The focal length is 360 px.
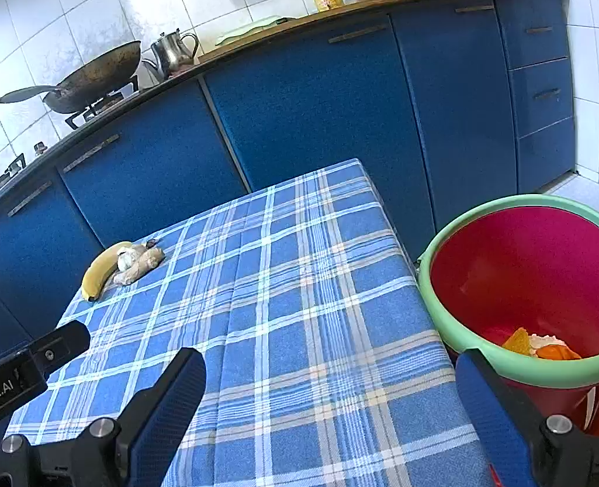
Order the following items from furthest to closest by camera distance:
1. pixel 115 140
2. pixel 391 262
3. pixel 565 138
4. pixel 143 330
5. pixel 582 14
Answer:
pixel 565 138
pixel 582 14
pixel 115 140
pixel 143 330
pixel 391 262

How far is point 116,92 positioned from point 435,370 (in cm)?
103.0

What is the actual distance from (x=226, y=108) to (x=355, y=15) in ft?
1.202

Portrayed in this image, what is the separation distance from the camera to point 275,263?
1.343ft

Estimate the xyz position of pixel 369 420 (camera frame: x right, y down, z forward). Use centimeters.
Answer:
(4.4, 11.8, 21.5)

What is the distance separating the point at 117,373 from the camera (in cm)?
34.8

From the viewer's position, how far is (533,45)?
0.849m

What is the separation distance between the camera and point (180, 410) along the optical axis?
92 mm

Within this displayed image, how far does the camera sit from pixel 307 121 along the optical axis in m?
0.793

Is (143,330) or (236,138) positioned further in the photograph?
(236,138)

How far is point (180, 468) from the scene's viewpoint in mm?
227

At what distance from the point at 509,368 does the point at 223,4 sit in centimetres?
129.3

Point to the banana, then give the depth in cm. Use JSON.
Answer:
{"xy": [99, 268], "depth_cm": 55.2}

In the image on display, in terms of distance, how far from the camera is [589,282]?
12.87 inches

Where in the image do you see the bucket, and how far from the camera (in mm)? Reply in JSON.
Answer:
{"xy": [535, 217], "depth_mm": 365}

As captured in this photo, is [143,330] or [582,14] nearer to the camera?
[143,330]

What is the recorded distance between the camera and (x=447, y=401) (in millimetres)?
203

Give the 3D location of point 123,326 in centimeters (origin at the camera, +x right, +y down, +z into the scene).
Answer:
(-23.4, 10.6, 42.3)

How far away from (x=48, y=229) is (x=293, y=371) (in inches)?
29.63
